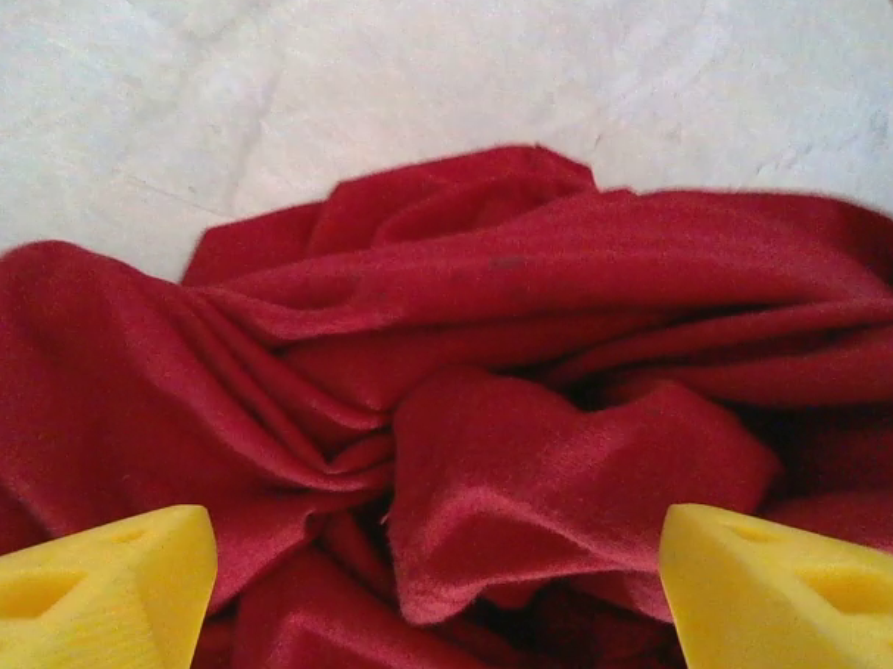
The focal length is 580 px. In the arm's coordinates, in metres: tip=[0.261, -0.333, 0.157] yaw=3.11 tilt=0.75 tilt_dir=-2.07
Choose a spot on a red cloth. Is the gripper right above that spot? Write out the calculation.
Red cloth: at (436, 388)
Spot straight below the gripper: (338, 497)
Error right in the image ≈ 0.018 m
Error up in the image ≈ 0.028 m
Image right, in the arm's axes = (cos(yaw), sin(yaw)) = (cos(3.11), sin(3.11)) = (-1.000, 0.032)
Image up, in the arm's axes = (-sin(yaw), cos(yaw)) = (-0.032, -1.000)
Move = error right × image right + error up × image up = 0.018 × (-1.000, 0.032) + 0.028 × (-0.032, -1.000) = (-0.019, -0.027) m
New position = tip + move = (0.261, -0.333) + (-0.019, -0.027) = (0.242, -0.360) m
Distance to move = √((-0.019)² + (-0.027)²) = 0.033 m
Lined up (within 0.02 m)? 0.033 ≥ 0.02, so no
